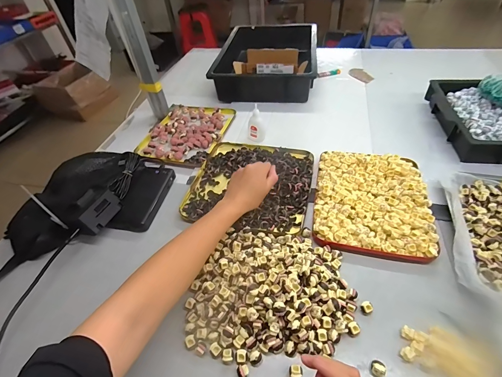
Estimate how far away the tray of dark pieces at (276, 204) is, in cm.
56.8
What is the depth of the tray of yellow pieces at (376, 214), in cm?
50.6
